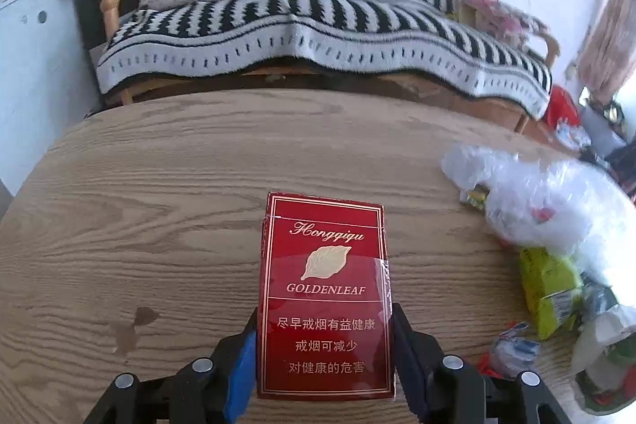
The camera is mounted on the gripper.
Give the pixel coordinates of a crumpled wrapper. column 511, row 351
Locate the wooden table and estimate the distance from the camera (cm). column 144, row 221, 19 cm
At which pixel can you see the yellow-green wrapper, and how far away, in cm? column 547, row 284, 15 cm
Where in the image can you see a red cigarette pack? column 326, row 297
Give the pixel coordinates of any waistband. Not in frame
